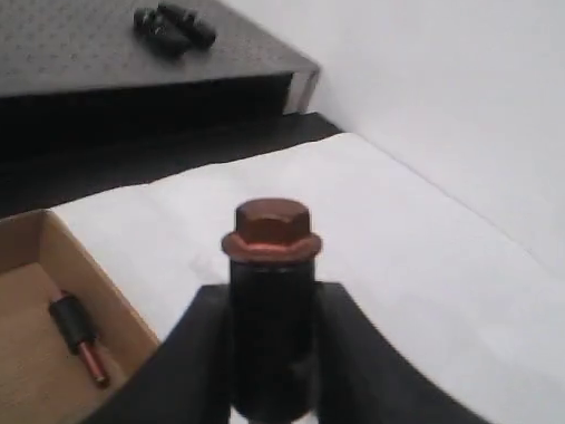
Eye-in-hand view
depth reading for the sleeved bolt seen at (76, 331): 34 centimetres.
depth reading for the point at (430, 159): 66 centimetres.
lens-to-point at (149, 142) distance: 53 centimetres.
est. distance the point at (455, 250) to the box seen at (91, 280): 37 centimetres.
